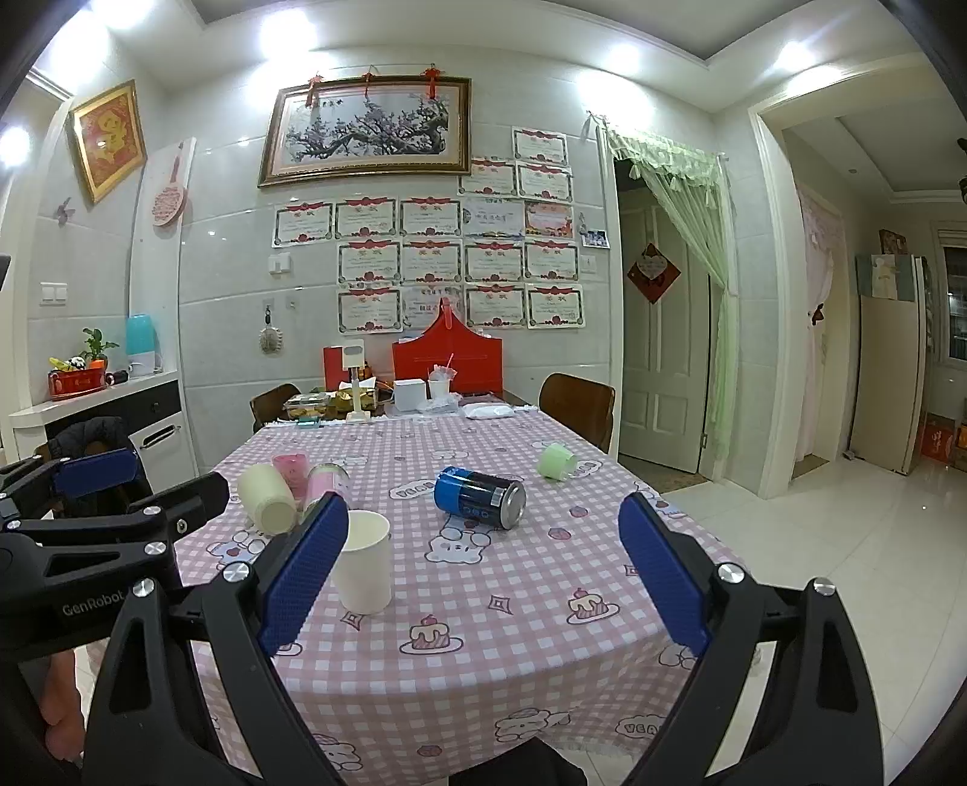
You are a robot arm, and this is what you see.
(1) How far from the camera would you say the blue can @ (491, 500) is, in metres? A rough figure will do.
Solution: The depth is 0.45 metres.
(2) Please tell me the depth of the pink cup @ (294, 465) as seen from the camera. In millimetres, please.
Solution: Estimated at 533 millimetres.
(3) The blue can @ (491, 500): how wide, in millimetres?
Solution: Maybe 62 millimetres.
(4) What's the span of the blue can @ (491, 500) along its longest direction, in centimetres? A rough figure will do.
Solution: It measures roughly 12 centimetres.
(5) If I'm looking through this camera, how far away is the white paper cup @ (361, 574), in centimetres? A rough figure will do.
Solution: Maybe 29 centimetres.
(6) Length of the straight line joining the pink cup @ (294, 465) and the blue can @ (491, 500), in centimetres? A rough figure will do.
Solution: They're about 32 centimetres apart.
